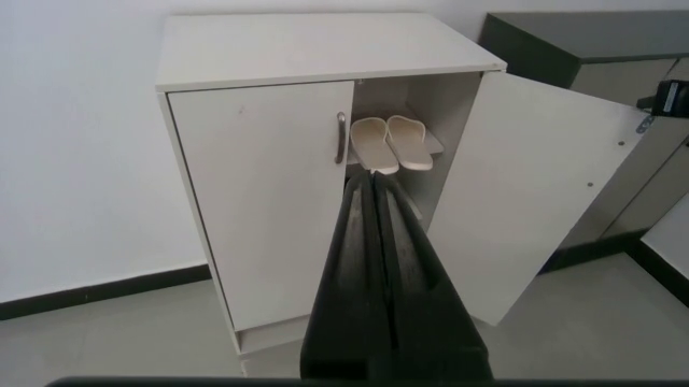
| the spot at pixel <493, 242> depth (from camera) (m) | 0.74 |
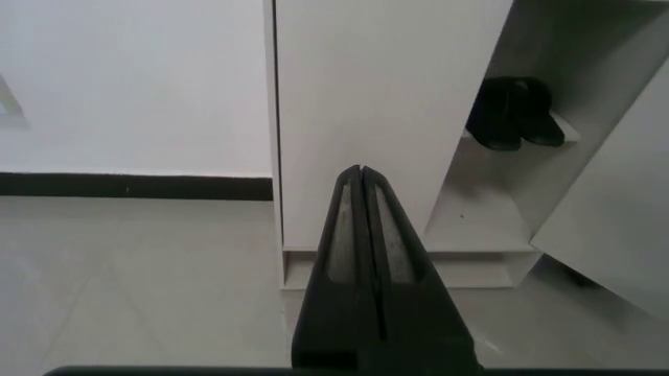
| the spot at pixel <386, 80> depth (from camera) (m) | 0.38 |
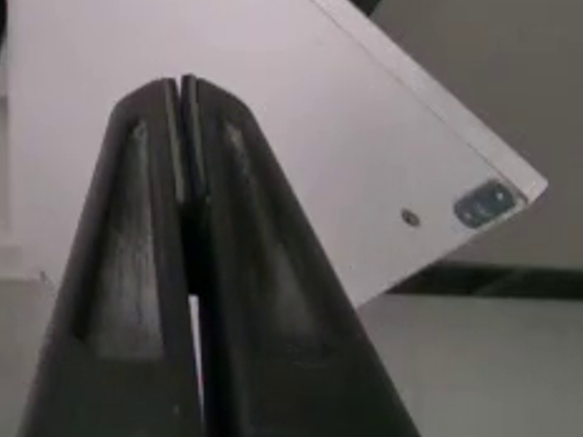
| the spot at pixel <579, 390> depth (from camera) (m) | 1.38 |
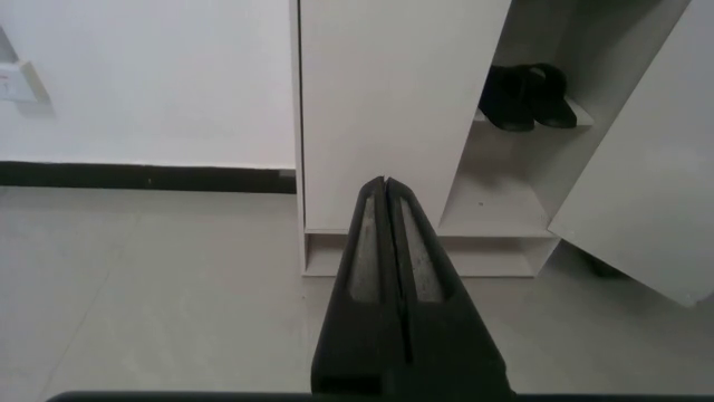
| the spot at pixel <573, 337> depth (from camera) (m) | 0.68 |
